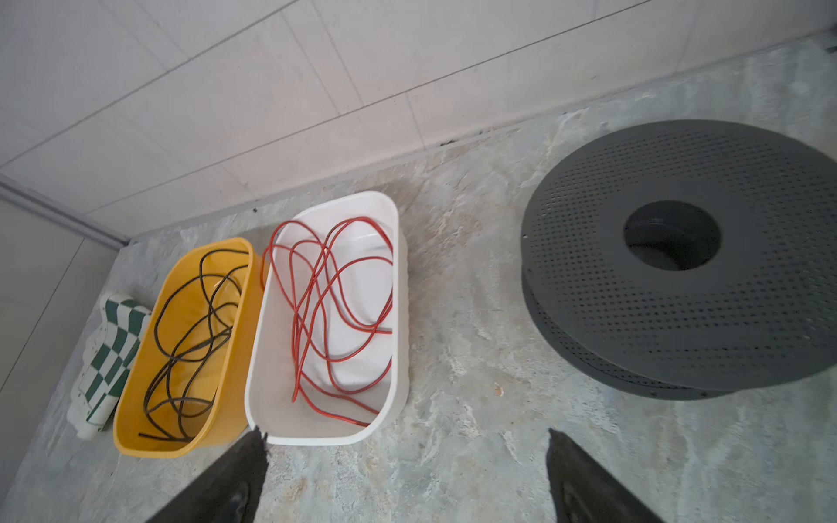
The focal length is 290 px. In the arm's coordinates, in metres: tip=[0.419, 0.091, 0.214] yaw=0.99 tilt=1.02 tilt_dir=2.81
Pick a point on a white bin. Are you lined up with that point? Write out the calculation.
White bin: at (317, 439)
Spot straight below the gripper: (484, 452)
Gap right in the image ≈ -0.126 m
Gap up in the image ≈ 0.010 m
Image right, in the arm's axes = (cos(yaw), sin(yaw)) = (cos(0.99), sin(0.99)) = (0.549, 0.836)
Image up, in the arm's axes = (-sin(yaw), cos(yaw)) = (-0.836, 0.549)
Move = gap right × image right + gap up × image up = -0.126 × (0.549, 0.836) + 0.010 × (-0.836, 0.549) = (-0.078, -0.100) m
New position = tip + move = (0.419, 0.091) + (-0.078, -0.100) = (0.341, -0.009) m
Distance to move = √((-0.078)² + (-0.100)²) = 0.127 m
Lined up (within 0.02 m)? 0.127 ≥ 0.02, so no
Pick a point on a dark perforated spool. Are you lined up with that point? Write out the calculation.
Dark perforated spool: at (679, 317)
Spot straight below the gripper: (484, 452)
Gap right in the image ≈ 0.142 m
Gap up in the image ≈ 0.069 m
Image right, in the arm's axes = (cos(yaw), sin(yaw)) = (cos(0.99), sin(0.99)) = (0.549, 0.836)
Image up, in the arm's axes = (-sin(yaw), cos(yaw)) = (-0.836, 0.549)
Move = gap right × image right + gap up × image up = 0.142 × (0.549, 0.836) + 0.069 × (-0.836, 0.549) = (0.020, 0.157) m
New position = tip + move = (0.419, 0.091) + (0.020, 0.157) = (0.439, 0.248) m
Distance to move = √(0.020² + 0.157²) = 0.158 m
Lined up (within 0.02 m)? 0.158 ≥ 0.02, so no
